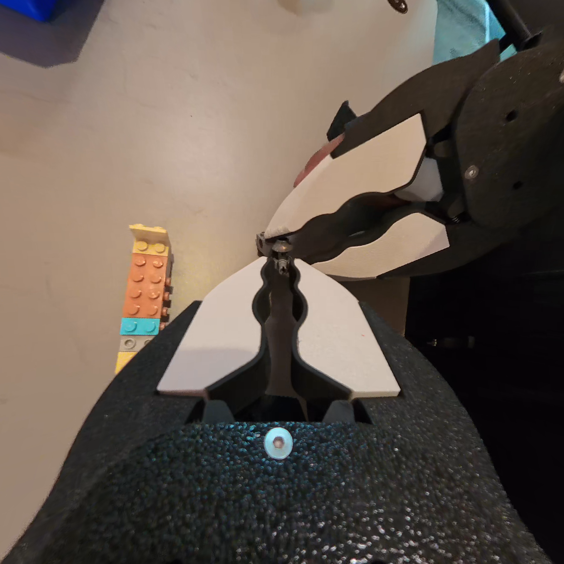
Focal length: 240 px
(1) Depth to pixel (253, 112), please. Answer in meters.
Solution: 0.184
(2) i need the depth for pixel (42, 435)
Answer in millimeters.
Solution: 109
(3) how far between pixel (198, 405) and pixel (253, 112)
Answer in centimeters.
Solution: 20.5
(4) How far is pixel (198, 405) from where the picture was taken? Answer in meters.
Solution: 0.060
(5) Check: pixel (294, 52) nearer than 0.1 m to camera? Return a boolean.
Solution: False
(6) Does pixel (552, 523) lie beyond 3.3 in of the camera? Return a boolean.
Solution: True
